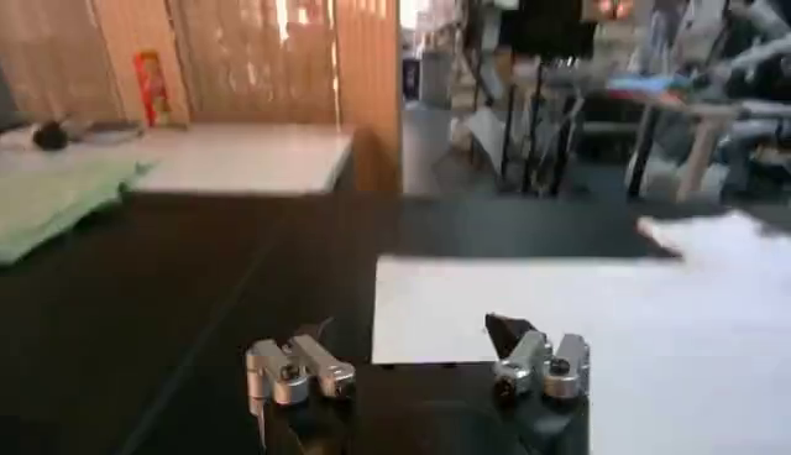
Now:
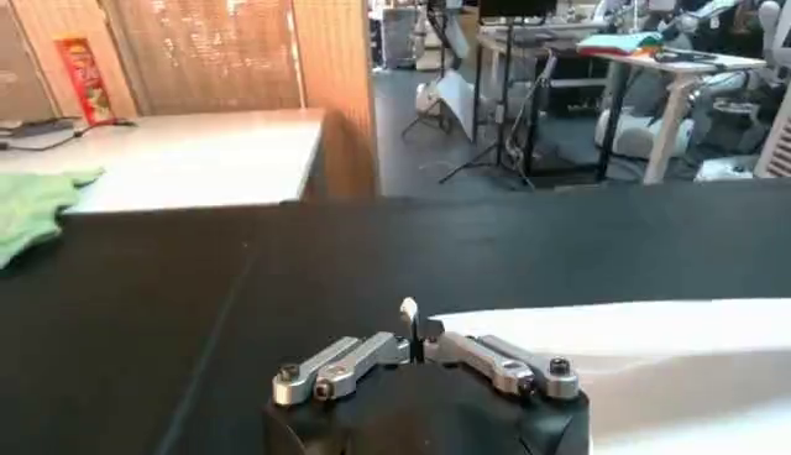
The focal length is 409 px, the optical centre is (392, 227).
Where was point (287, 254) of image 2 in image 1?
[310, 232]
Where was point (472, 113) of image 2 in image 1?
[502, 150]
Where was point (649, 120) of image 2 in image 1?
[676, 165]
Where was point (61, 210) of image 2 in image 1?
[124, 187]
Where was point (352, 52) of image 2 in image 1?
[386, 76]
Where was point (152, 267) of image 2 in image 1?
[195, 233]
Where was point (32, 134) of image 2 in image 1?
[101, 131]
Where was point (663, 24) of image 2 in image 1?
[695, 72]
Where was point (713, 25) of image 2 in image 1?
[749, 76]
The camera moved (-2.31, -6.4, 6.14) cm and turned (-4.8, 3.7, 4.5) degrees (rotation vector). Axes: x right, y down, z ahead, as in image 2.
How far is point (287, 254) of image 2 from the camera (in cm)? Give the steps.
Same point in image 1: (310, 232)
Lens distortion: small
With the camera's turn undone = (310, 232) rotated by (4.8, -3.7, -4.5) degrees = (281, 205)
Disparity in y = 205 - 254 = -49 px
Pixels from centre = 205 - 227 = -22 px
Depth = (focal length * move down - pixels from centre * move ahead) / disparity = (409 * (-6.4) - (-22) * 6.14) / (-49) = (-2617.6 - (-135.08)) / (-49) = -2482.52 / (-49) = 50.7 cm
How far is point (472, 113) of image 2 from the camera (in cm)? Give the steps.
Same point in image 1: (502, 150)
Lens distortion: small
With the camera's turn undone = (502, 150) rotated by (4.8, -3.7, -4.5) degrees = (468, 108)
Disparity in y = 108 - 113 = -5 px, too small to triangulate
Estimated depth ~ 344.7 cm
